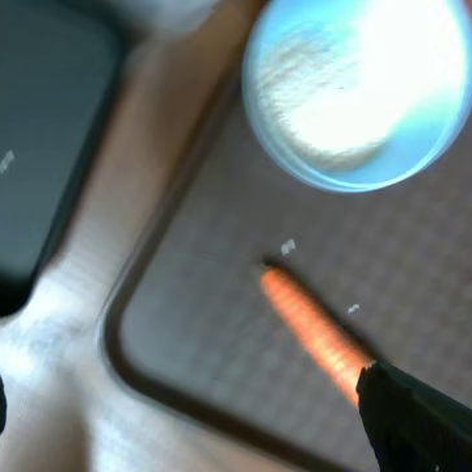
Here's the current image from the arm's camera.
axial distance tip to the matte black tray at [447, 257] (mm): 183
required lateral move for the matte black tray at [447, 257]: right
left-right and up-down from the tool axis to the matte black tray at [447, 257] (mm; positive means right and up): (183, -67)
